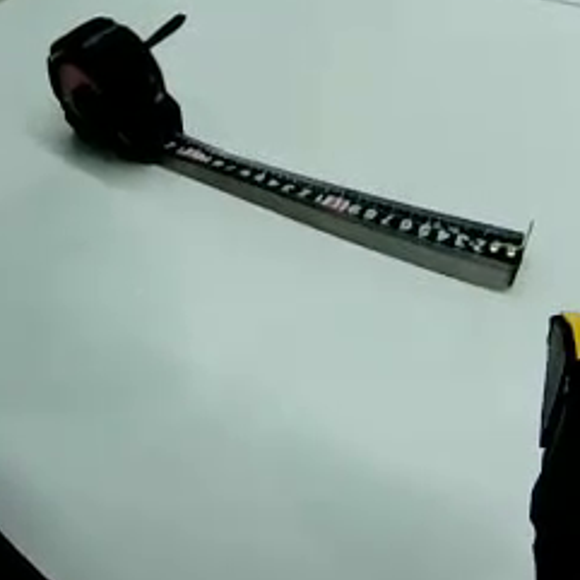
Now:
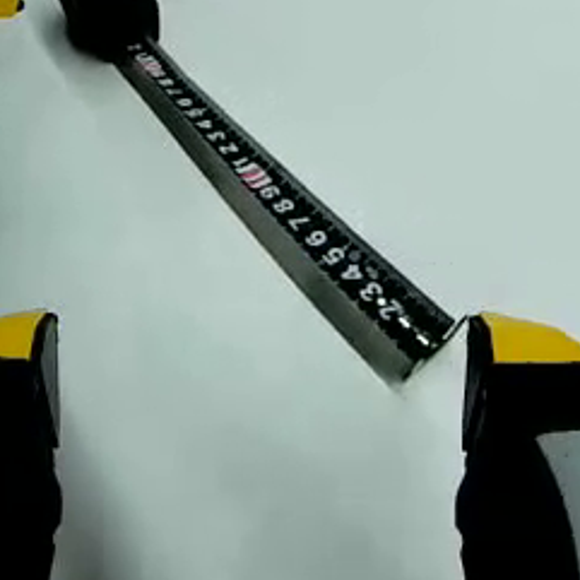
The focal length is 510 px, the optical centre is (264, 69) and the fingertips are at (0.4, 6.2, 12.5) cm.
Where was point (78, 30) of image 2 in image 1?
[110, 143]
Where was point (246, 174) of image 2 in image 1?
[330, 205]
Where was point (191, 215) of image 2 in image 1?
[300, 251]
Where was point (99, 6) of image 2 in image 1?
[129, 115]
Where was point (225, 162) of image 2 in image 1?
[308, 206]
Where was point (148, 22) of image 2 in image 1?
[174, 121]
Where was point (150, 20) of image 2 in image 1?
[175, 119]
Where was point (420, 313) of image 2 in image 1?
[503, 237]
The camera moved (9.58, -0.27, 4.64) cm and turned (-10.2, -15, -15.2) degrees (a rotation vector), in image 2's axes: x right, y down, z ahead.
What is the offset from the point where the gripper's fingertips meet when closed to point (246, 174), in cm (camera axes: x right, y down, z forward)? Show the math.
Match in image 1: (330, 205)
Lens distortion: small
Without the rotation = (330, 205) rotated by (10.2, 15, 15.2) degrees = (439, 148)
Disparity in x = 439 - 246 = 193 px
Pixels from centre = 439 - 264 = 175 px
Depth = (focal length * move right - pixels from centre * move ahead) / disparity = (510 * 9.58 - 175 * 4.64) / 193 = (4885.8 - 812) / 193 = 4073.8 / 193 = 21.1 cm
Right of the camera = (x - centre x) * depth / focal length = (246 - 264) * 21.1 / 510 = -0.7 cm
Down from the camera = (y - centre y) * depth / focal length = (174 - 69) * 21.1 / 510 = 4.3 cm
Offset = (right, down, depth) - fingertips = (-0.7, 4.3, 21.1) - (0.4, 6.2, 12.5) = (-1.1, -1.9, 8.6) cm
Is that point where the fingertips would close? no
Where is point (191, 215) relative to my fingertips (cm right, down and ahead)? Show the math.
Match in image 1: (300, 251)
Lens distortion: small
Without the rotation = (300, 251) rotated by (10.2, 15, 15.2) degrees = (395, 180)
Disparity in x = 395 - 191 = 204 px
Pixels from centre = 395 - 264 = 131 px
Depth = (focal length * move right - pixels from centre * move ahead) / disparity = (510 * 9.58 - 131 * 4.64) / 204 = (4885.8 - 607.84) / 204 = 4277.96 / 204 = 21.0 cm
Right of the camera ~ -3.1 cm
Down from the camera ~ 6.2 cm
Offset = (right, down, depth) - fingertips = (-3.1, 6.2, 21.0) - (0.4, 6.2, 12.5) = (-3.5, 0.0, 8.5) cm
Is that point where the fingertips would close? no
